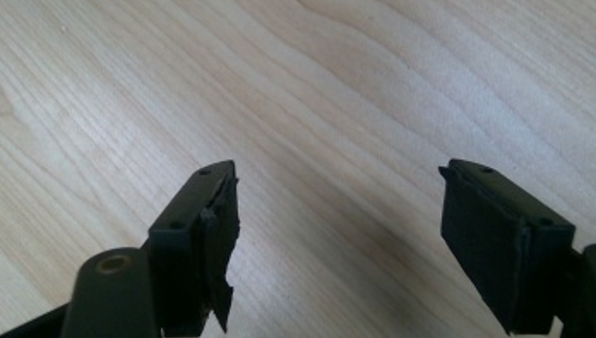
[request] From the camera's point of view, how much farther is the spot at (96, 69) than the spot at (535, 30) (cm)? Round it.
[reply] 2cm
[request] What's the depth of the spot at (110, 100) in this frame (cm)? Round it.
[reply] 15cm
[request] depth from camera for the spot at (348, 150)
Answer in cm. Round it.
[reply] 13cm
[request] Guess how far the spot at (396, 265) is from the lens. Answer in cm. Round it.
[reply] 13cm
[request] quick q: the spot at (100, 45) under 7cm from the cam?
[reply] No
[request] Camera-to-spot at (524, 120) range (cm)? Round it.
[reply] 13cm
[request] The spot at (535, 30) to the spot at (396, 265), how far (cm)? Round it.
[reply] 10cm
